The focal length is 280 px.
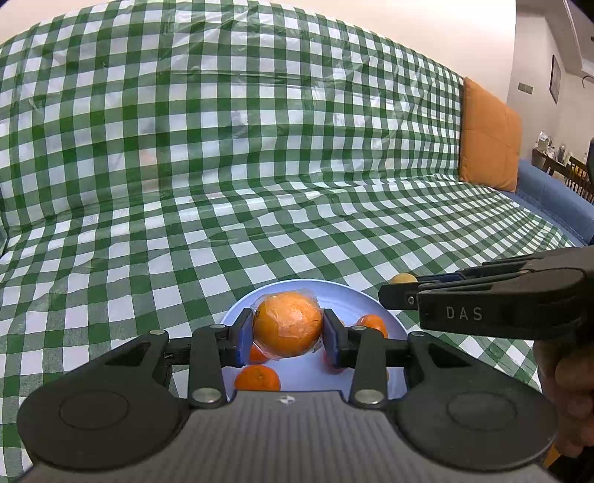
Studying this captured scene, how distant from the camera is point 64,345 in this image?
0.692 ft

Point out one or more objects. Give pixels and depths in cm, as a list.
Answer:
- orange cushion (488, 138): 82.8 cm

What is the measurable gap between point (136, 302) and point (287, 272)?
0.646 ft

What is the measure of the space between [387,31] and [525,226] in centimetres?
76.2

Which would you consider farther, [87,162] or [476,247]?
[476,247]

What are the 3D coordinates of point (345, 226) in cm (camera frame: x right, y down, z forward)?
(9.8, -3.6, 47.7)

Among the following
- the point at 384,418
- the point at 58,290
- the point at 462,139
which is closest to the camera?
the point at 384,418

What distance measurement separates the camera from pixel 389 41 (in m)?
0.596

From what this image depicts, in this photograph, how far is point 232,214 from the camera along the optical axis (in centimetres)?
46.3

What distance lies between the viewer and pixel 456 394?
0.053 meters

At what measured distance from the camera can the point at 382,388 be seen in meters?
0.062

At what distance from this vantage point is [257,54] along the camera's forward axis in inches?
18.10

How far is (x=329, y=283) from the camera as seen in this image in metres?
0.321

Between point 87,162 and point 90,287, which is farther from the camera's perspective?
point 87,162

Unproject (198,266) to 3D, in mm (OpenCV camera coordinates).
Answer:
(-121, 25, 352)

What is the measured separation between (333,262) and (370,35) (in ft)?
2.091

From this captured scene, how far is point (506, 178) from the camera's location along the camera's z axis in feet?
3.070

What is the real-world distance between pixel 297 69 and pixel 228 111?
0.185 meters
